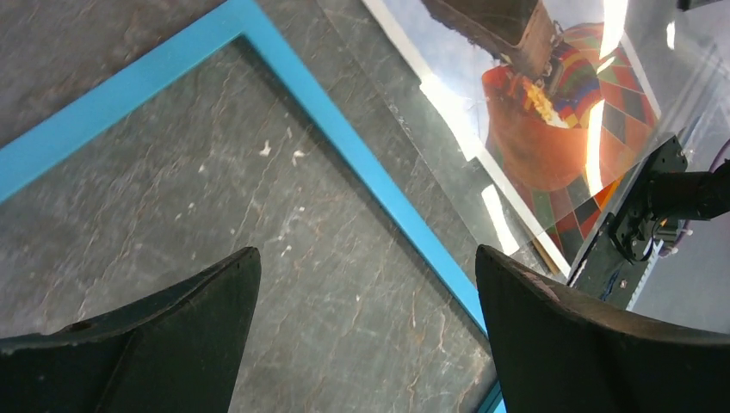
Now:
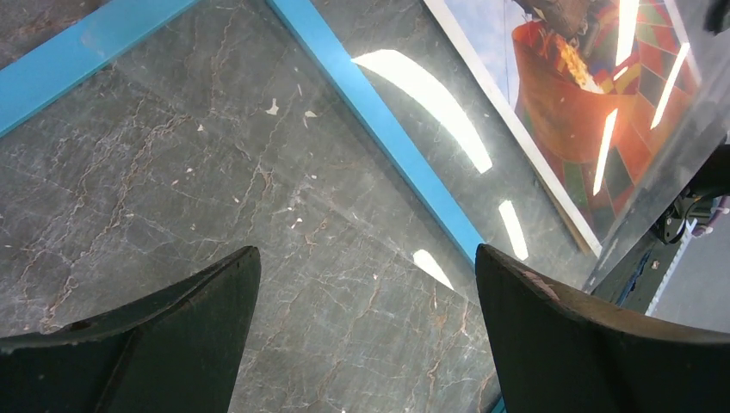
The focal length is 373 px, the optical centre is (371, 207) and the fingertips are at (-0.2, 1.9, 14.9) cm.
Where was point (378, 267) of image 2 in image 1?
[360, 289]
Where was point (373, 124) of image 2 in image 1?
[355, 161]
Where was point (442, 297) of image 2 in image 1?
[420, 316]
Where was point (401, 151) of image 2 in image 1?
[381, 184]
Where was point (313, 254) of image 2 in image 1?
[301, 278]
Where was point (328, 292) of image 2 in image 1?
[315, 313]
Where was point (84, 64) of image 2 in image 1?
[104, 119]
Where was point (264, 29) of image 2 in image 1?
[258, 81]
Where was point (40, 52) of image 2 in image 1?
[69, 109]
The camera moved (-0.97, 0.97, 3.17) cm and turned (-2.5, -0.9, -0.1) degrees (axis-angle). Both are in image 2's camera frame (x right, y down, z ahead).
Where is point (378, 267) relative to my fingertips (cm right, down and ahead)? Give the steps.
Same point in image 1: (360, 289)
Lens distortion: small
Corrected for the turn = (360, 289) rotated by (2.5, 0.9, 0.1) degrees = (366, 272)
Disparity in x = 366 - 378 = -12 px
Pixels from centre = 366 - 371 = -5 px
Depth = (focal length · move right - pixels from centre · move ahead) / disparity = (373 · (-0.97) - (-5) · 3.17) / (-12) = (-361.81 - (-15.85)) / (-12) = -345.96 / (-12) = 28.8 cm
Right of the camera = (x - centre x) · depth / focal length = (378 - 371) · 28.8 / 373 = 0.5 cm
Down from the camera = (y - centre y) · depth / focal length = (267 - 207) · 28.8 / 373 = 4.6 cm
Offset = (right, down, depth) - fingertips = (0.5, 4.6, 28.8) - (-0.2, 1.9, 14.9) = (0.7, 2.7, 13.9) cm
Between the fingers? no
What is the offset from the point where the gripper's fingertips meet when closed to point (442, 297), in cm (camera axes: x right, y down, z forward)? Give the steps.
Same point in image 1: (420, 316)
Lens distortion: small
Corrected for the turn = (420, 316) rotated by (2.5, 0.9, 0.1) degrees = (425, 299)
Disparity in x = 425 - 442 = -17 px
Pixels from centre = 425 - 371 = 54 px
Depth = (focal length · move right - pixels from centre · move ahead) / disparity = (373 · (-0.97) - 54 · 3.17) / (-17) = (-361.81 - 171.18) / (-17) = -532.99 / (-17) = 31.4 cm
Right of the camera = (x - centre x) · depth / focal length = (442 - 371) · 31.4 / 373 = 6.0 cm
Down from the camera = (y - centre y) · depth / focal length = (297 - 207) · 31.4 / 373 = 7.6 cm
Offset = (right, down, depth) - fingertips = (6.0, 7.6, 31.4) - (-0.2, 1.9, 14.9) = (6.2, 5.7, 16.5) cm
Between the fingers? no
